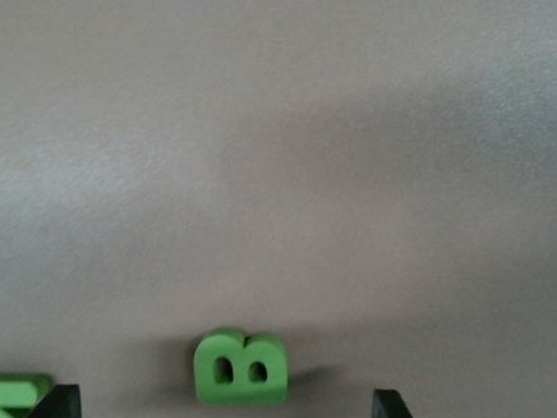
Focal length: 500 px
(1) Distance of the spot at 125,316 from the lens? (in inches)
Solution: 6.8 in
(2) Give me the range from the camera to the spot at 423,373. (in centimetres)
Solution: 16.9 cm
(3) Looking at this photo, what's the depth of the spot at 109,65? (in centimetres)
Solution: 16.4 cm
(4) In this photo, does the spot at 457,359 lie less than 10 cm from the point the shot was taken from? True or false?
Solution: false
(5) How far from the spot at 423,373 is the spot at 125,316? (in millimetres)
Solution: 105 mm
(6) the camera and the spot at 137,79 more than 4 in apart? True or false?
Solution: true
